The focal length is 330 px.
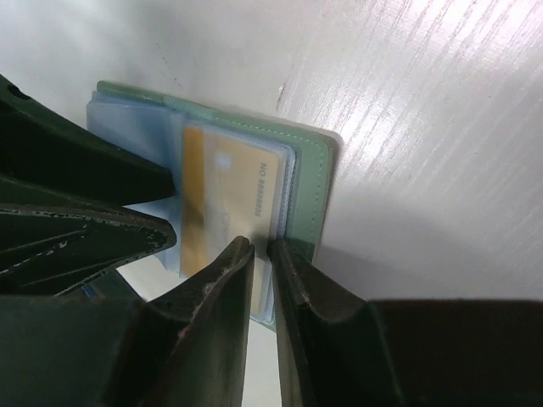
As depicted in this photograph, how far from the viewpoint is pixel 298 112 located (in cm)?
13.1

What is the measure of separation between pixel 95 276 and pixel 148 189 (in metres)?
0.051

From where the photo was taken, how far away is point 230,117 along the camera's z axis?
0.493 feet

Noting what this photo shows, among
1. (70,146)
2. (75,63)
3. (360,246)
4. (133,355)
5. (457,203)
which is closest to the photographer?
(133,355)

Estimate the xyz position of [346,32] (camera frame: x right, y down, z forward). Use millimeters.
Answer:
(26, -57, 113)

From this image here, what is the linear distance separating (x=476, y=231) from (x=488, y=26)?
0.195ft

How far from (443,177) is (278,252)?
0.198ft

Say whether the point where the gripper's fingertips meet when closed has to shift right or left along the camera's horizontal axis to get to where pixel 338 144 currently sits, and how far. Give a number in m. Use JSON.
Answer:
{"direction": "right", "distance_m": 0.028}

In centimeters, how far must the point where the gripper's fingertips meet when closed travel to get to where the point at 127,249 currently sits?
6.3

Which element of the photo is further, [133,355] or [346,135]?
[346,135]

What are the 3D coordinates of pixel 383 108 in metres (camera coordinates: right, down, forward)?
(0.038, -0.031, 0.112)

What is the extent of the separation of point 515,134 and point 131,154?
162 millimetres

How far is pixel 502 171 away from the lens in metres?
0.097

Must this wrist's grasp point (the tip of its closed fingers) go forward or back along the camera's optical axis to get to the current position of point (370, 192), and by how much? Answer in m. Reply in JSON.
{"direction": "back", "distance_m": 0.027}

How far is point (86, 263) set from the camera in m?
0.148

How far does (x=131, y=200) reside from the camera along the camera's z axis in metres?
0.178

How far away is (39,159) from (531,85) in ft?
0.613

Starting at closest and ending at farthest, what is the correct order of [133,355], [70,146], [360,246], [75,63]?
[133,355] → [360,246] → [70,146] → [75,63]

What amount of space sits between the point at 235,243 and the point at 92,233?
0.066 m

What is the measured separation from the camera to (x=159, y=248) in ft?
0.520

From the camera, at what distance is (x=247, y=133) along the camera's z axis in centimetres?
14.6

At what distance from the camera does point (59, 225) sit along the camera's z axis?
135 mm

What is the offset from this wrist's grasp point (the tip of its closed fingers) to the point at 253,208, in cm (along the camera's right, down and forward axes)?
(-0.5, -1.5, 0.2)

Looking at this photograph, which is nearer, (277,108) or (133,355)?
(133,355)

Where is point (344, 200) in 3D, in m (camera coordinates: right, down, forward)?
(0.029, 0.000, 0.130)

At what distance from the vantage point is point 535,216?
9.5cm

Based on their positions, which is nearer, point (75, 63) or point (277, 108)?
point (277, 108)
